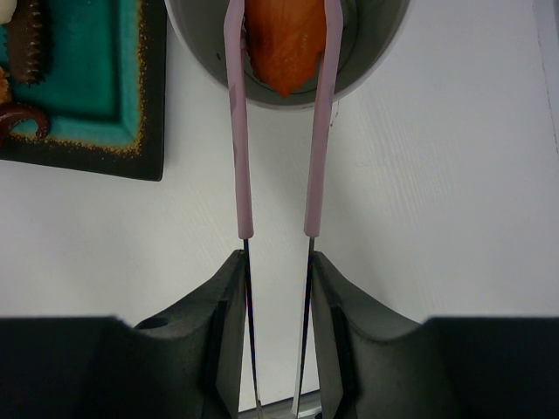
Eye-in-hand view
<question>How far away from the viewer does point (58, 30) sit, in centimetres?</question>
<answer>27.5 cm.</answer>
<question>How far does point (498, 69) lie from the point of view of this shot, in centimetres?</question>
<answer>28.3 cm.</answer>
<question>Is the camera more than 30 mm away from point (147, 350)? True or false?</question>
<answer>True.</answer>
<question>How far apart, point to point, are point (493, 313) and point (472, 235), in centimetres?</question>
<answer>10.5 cm.</answer>
